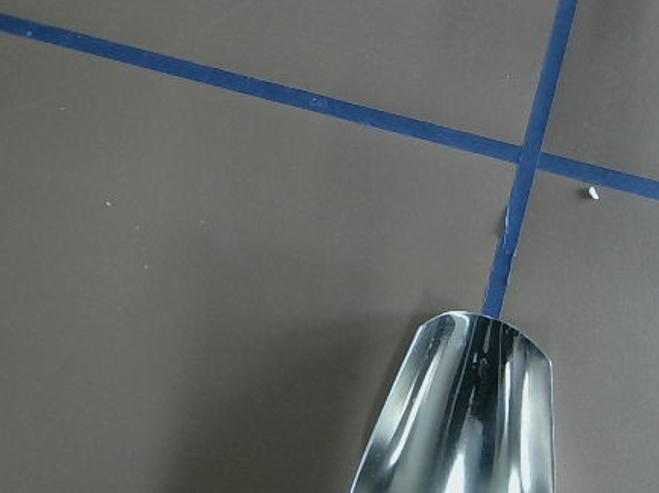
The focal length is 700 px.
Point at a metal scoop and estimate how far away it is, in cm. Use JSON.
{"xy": [457, 463], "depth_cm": 33.8}
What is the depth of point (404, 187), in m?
0.38
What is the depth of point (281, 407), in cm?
36.7
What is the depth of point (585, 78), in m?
0.39
